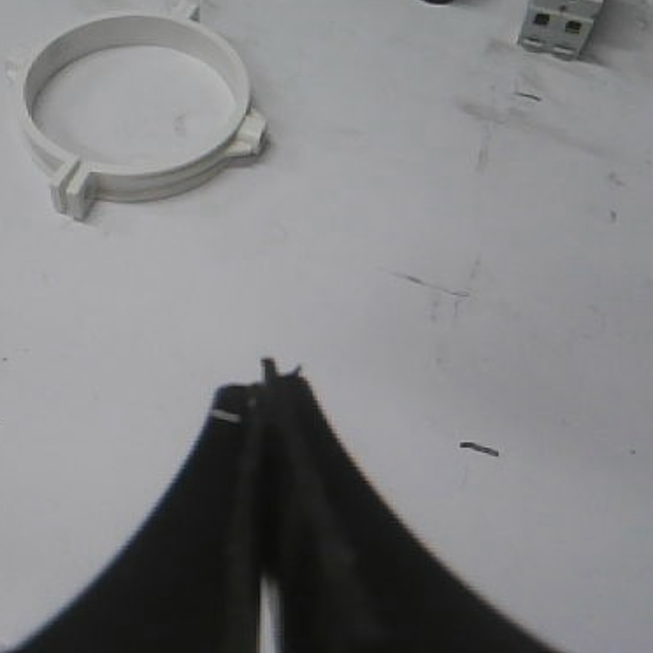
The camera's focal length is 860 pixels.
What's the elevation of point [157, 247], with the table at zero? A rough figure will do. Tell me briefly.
Point [157, 247] is 0.00m above the table.

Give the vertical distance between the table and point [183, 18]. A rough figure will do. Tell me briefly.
Point [183, 18] is 0.02m above the table.

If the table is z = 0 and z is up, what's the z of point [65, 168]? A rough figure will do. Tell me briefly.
Measured up from the table, point [65, 168] is at 0.02m.

